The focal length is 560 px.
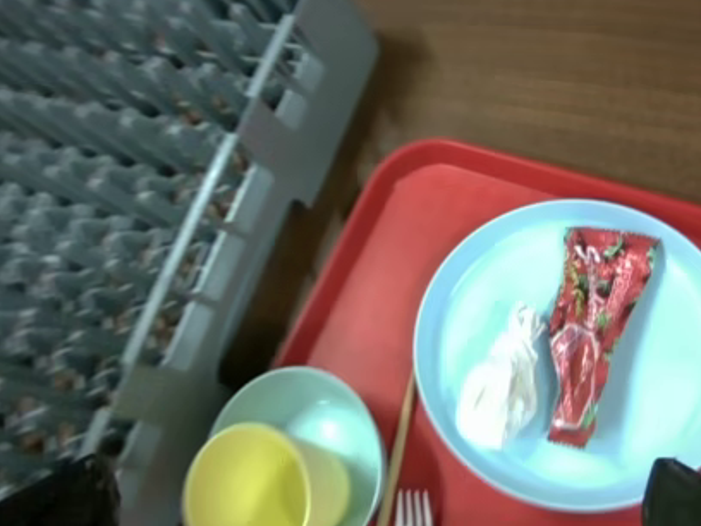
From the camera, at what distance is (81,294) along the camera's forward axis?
501mm

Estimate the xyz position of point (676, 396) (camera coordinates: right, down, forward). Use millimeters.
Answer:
(183, 75, 301)

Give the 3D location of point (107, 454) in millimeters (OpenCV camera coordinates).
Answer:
(-148, 117, 343)

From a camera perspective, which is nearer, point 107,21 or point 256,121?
point 256,121

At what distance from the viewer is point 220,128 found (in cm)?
48.9

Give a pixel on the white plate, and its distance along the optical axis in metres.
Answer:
(660, 384), 0.307 metres

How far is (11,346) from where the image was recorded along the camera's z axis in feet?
1.66

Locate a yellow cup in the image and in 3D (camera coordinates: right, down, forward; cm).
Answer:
(248, 497), at (-5.8, 13.4, 31.7)

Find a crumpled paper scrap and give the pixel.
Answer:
[502,384]

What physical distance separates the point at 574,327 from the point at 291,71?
10.19 inches

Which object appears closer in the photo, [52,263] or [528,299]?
[528,299]

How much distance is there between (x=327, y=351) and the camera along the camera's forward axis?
1.311 feet

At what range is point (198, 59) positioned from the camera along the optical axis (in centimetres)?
52.1

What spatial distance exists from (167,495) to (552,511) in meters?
0.26

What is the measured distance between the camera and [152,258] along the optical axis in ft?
1.55

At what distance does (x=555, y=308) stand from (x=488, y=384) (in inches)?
2.47

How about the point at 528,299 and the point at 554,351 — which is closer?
the point at 554,351

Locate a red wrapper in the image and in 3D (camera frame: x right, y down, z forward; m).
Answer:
(590, 322), at (0.143, 0.035, 0.324)

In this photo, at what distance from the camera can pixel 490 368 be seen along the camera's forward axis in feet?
1.11

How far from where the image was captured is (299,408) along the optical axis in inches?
14.90

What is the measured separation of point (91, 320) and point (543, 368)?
1.215ft
